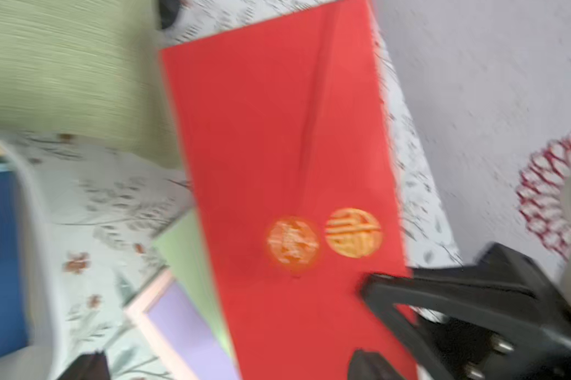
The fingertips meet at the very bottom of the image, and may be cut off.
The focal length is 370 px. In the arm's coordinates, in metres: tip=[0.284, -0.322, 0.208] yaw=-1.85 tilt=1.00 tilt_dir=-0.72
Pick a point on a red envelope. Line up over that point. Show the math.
Red envelope: pixel (273, 86)
Where the gripper would land: (75, 346)
Offset right in the picture ≈ 0.037 m
Offset up in the picture ≈ 0.110 m
Picture right, in the arm's axes = (cos(yaw), sin(yaw)) = (cos(-1.85), sin(-1.85)) = (-0.276, -0.961)
Picture up, in the arm's axes = (-sin(yaw), cos(yaw)) = (0.961, -0.276)
Move = offset right × picture right + offset up × picture up = 0.037 × (-0.276, -0.961) + 0.110 × (0.961, -0.276) = (0.095, -0.066) m
Target = tip + move = (0.284, -0.322) + (0.095, -0.066) = (0.379, -0.388) m
Length of the move = √(0.095² + (-0.066)²) = 0.116 m
Lined up to begin with (within 0.02 m)? 0.116 ≥ 0.02, so no
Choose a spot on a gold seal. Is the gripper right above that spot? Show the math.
Gold seal: pixel (354, 231)
Where the gripper would land: (75, 346)
Offset right in the picture ≈ 0.083 m
Offset up in the picture ≈ 0.049 m
Picture right, in the arm's axes = (cos(yaw), sin(yaw)) = (cos(-1.85), sin(-1.85)) = (-0.276, -0.961)
Picture up, in the arm's axes = (-sin(yaw), cos(yaw)) = (0.961, -0.276)
Move = offset right × picture right + offset up × picture up = 0.083 × (-0.276, -0.961) + 0.049 × (0.961, -0.276) = (0.024, -0.093) m
Target = tip + move = (0.284, -0.322) + (0.024, -0.093) = (0.308, -0.415) m
Length of the move = √(0.024² + (-0.093)²) = 0.096 m
Lined up (within 0.02 m)? 0.096 ≥ 0.02, so no
